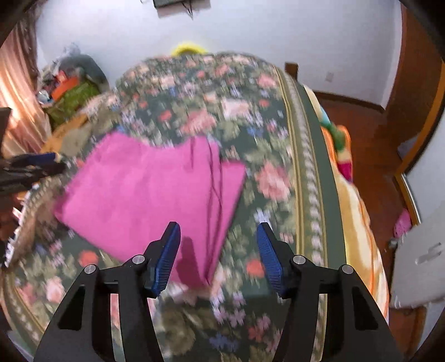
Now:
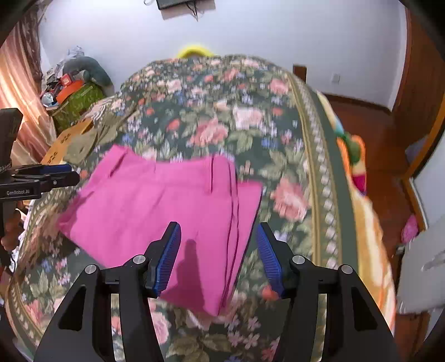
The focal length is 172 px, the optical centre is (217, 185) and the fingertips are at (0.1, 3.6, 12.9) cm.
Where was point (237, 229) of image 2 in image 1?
[220, 204]
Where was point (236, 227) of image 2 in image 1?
[218, 202]
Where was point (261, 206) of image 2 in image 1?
[245, 186]
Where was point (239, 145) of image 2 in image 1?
[226, 132]
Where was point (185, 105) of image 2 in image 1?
[177, 98]
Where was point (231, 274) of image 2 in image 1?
[214, 248]
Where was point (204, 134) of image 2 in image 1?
[193, 124]
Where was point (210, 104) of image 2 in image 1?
[200, 97]
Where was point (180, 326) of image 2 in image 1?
[167, 302]
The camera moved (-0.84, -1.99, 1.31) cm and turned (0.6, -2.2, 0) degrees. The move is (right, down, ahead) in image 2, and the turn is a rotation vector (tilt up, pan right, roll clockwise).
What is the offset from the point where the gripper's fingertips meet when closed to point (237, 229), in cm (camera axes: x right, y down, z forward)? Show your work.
Same point in image 1: (220, 204)
Lens distortion: small
Corrected for the turn = (220, 204) rotated by (-0.6, 2.2, 0) degrees = (227, 206)
Disparity in y = 206 - 229 = -23 px
Pixels from centre = 206 - 185 = 21 px
Depth = (focal length · move down - pixels from centre · move ahead) / disparity = (172 · (-1.99) - 21 · 1.31) / (-23) = (-342.28 - 27.51) / (-23) = -369.79 / (-23) = 16.1 cm
Right of the camera = (x - centre x) · depth / focal length = (237 - 217) · 16.1 / 172 = 1.9 cm
Down from the camera = (y - centre y) · depth / focal length = (229 - 185) · 16.1 / 172 = 4.1 cm
Offset = (right, down, depth) - fingertips = (1.9, 4.1, 16.1) - (0.1, 3.6, 12.9) = (1.8, 0.5, 3.2) cm
Is that point where the fingertips would close? no
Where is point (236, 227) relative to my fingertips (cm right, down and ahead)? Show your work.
Same point in image 1: (218, 202)
Lens distortion: too large to triangulate
Depth ≈ 16.1 cm
Right of the camera ≈ 1.8 cm
Down from the camera ≈ 4.1 cm
Offset = (right, down, depth) - fingertips = (1.8, 4.1, 16.1) - (0.1, 3.6, 12.9) = (1.7, 0.5, 3.2) cm
Is that point where the fingertips would close? no
